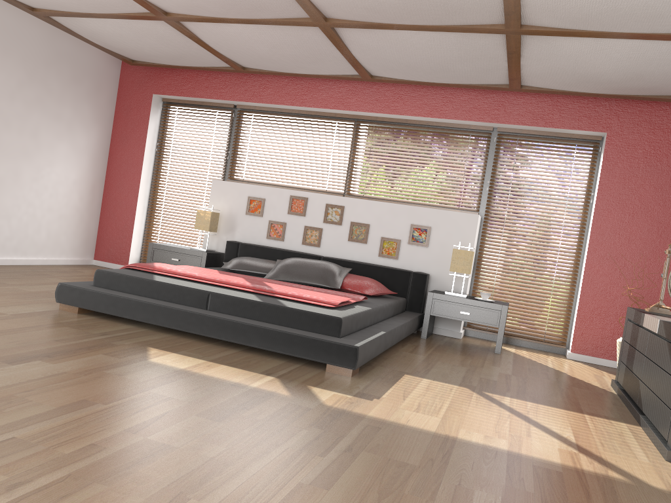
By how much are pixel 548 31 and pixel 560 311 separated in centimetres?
279

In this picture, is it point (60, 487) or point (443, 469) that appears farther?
point (443, 469)

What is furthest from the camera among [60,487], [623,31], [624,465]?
[623,31]

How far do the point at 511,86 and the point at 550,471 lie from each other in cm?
380

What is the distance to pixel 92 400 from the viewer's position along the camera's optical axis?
2326 millimetres

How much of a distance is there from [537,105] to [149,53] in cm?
385

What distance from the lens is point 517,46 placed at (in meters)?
4.24

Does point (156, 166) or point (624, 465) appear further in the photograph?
point (156, 166)

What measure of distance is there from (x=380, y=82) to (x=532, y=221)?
6.79 feet

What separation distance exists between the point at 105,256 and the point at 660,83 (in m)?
5.96

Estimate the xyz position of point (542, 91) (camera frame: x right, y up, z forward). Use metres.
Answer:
(1.86, 1.44, 5.23)

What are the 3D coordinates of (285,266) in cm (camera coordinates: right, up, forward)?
(-46, -14, 528)

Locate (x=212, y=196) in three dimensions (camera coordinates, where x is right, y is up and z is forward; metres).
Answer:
(-1.35, 0.60, 6.41)

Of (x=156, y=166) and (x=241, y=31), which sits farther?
(x=156, y=166)

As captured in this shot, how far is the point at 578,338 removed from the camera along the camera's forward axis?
5.34m

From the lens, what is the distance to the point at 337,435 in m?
2.36

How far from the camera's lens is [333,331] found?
139 inches

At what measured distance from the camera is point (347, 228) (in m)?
5.93

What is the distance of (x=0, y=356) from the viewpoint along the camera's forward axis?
8.93 ft

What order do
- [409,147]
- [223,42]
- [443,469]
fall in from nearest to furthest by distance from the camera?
[443,469] → [223,42] → [409,147]

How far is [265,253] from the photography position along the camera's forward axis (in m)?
6.00

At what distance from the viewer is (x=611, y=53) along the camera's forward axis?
4039mm

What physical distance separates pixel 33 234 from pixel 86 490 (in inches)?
204
